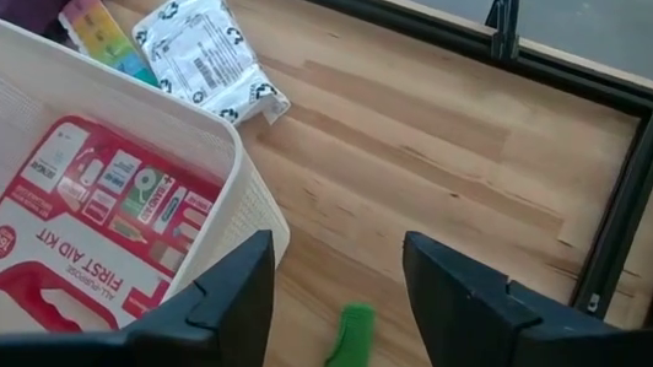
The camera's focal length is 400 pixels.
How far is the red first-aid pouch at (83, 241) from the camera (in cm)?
32.9
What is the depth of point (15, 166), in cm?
44.2
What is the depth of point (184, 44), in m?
0.43
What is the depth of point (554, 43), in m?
1.29
